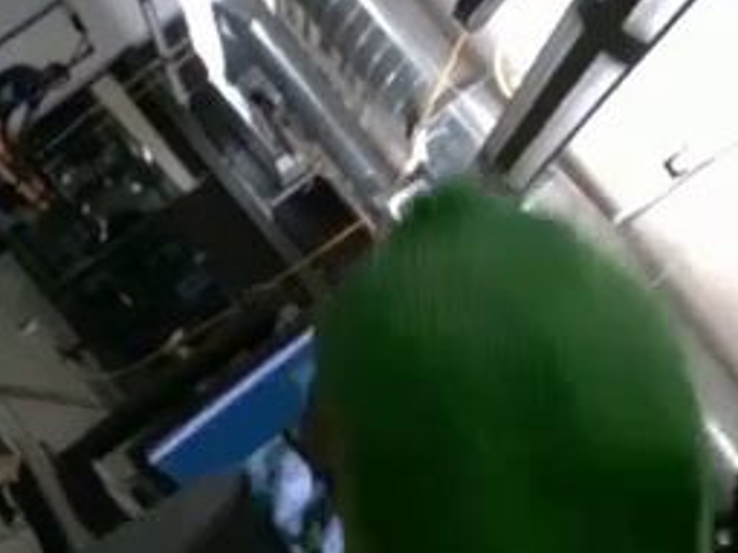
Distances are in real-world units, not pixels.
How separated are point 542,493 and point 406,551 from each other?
0.017 m

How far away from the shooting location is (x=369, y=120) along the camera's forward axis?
513.3 centimetres

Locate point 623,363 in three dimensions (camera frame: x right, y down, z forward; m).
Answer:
(0.028, 0.010, 0.101)

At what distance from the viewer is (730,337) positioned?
161.32 inches

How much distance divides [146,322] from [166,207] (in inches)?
27.53

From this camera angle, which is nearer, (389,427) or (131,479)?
(389,427)

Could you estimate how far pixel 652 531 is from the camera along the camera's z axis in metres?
0.097

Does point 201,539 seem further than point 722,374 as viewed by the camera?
No

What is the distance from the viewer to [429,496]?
0.099 m

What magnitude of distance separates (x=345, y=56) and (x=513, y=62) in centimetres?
115.1

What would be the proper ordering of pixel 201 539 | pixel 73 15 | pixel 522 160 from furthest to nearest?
pixel 73 15, pixel 522 160, pixel 201 539

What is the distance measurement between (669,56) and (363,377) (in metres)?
3.435

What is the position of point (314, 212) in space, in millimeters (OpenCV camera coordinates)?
(-313, -359, 5501)

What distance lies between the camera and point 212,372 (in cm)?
132.0

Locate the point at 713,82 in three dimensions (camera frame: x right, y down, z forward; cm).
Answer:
(116.8, -65.2, 319.6)

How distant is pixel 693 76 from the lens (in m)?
3.258

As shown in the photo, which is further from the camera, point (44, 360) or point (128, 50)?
point (44, 360)

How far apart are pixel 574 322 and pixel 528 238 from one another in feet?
0.041

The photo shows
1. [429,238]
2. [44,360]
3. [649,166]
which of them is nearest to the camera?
[429,238]

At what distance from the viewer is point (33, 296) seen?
574.7 centimetres

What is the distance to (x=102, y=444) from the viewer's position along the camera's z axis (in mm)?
1338

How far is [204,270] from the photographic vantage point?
18.383ft

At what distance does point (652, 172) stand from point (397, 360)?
393.4cm
